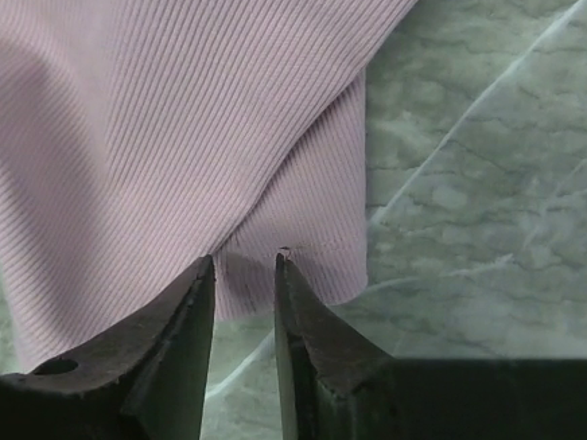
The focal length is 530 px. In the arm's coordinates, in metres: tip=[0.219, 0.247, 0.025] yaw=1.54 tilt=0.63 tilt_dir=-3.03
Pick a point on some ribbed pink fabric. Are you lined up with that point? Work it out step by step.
Ribbed pink fabric: pixel (129, 63)
Where the gripper would land if lowered vertically: (246, 260)
Offset right in the image ≈ -0.028 m
Offset up in the image ≈ 0.056 m
Image right, in the arm's axes = (cos(yaw), sin(yaw)) = (cos(1.54), sin(1.54)) = (0.031, 1.000)
Image up, in the arm's axes = (-sin(yaw), cos(yaw)) = (-1.000, 0.031)
Move = offset right × image right + offset up × image up = -0.028 × (0.031, 1.000) + 0.056 × (-1.000, 0.031) = (-0.057, -0.026) m
Goal = tip + move = (0.219, 0.247) + (-0.057, -0.026) = (0.162, 0.221) m
Length of the move = √((-0.057)² + (-0.026)²) = 0.063 m
Lined up (within 0.02 m)? 0.063 ≥ 0.02, so no
